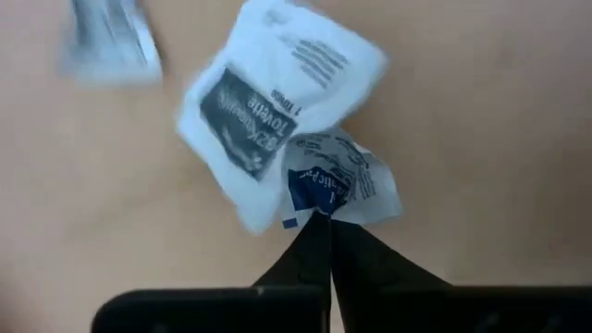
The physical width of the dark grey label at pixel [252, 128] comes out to 2.8 centimeters.
